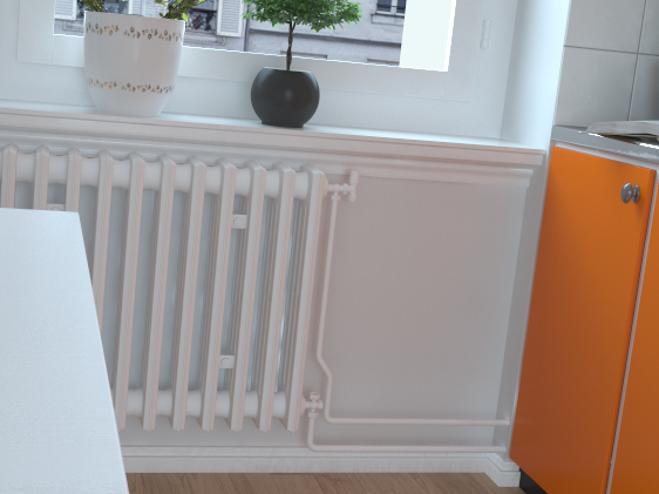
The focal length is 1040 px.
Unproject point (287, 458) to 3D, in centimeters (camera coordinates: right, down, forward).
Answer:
(-10, 49, 244)

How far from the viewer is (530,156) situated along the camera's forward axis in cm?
240

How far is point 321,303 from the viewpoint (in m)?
2.33

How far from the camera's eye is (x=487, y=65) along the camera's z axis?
2.59m

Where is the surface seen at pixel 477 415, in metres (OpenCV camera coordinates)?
(0.36, 0.41, 2.57)

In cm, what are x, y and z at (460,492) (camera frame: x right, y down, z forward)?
(30, 57, 245)

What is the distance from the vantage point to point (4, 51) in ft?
7.47

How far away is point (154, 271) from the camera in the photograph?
2189 mm

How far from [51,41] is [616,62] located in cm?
127

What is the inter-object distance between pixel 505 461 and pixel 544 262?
501mm

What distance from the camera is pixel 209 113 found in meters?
2.43

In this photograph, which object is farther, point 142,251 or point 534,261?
point 534,261

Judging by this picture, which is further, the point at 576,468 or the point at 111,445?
the point at 576,468

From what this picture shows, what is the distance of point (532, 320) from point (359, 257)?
42 cm

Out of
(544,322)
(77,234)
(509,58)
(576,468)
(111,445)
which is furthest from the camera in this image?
(509,58)

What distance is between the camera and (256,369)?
92.3 inches

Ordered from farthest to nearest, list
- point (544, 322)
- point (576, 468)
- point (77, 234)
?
point (544, 322) > point (576, 468) > point (77, 234)

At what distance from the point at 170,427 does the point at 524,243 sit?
3.05 feet

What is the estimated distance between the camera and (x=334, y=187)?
2.28 m

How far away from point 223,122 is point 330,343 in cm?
58

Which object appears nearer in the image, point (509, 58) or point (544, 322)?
point (544, 322)

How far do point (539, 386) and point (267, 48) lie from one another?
39.2 inches

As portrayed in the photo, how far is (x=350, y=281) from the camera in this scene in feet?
7.91
